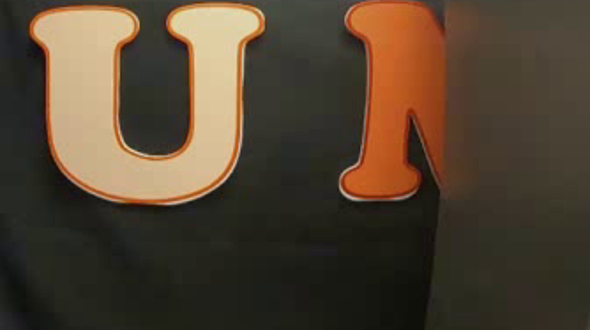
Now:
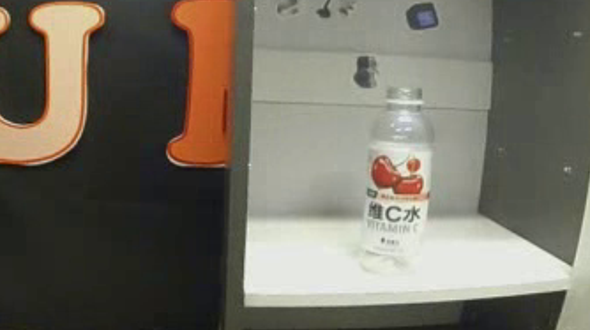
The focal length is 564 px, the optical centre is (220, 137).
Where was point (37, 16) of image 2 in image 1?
[178, 21]
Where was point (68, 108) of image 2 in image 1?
[217, 134]
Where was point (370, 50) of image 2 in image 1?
out of view
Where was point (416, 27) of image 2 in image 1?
out of view
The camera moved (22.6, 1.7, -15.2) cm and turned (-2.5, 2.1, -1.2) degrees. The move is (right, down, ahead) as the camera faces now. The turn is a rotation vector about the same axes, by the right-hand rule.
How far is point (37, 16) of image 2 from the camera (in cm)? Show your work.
Match in image 1: (178, 21)
Lens distortion: too large to triangulate
Depth by eye ≈ 90.2 cm
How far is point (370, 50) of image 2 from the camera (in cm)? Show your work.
Match in image 1: out of view, so can't triangulate
Depth by eye ≈ 73.0 cm
